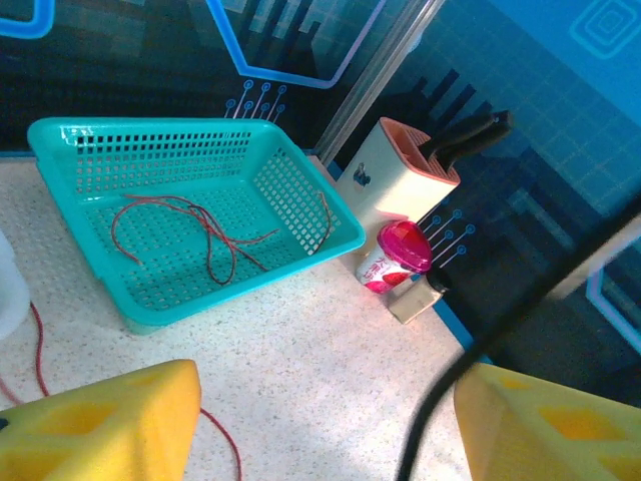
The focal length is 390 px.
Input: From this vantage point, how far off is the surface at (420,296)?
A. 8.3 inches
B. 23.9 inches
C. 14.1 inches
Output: B
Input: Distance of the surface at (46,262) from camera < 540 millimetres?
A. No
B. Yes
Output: B
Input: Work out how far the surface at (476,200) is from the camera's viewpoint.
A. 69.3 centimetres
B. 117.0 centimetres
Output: A
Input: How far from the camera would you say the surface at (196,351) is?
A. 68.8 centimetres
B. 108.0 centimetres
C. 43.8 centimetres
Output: C
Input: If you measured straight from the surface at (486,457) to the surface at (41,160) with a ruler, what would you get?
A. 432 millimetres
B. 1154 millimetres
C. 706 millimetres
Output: A
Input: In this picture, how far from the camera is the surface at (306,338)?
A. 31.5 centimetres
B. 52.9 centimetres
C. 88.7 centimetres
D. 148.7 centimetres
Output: B
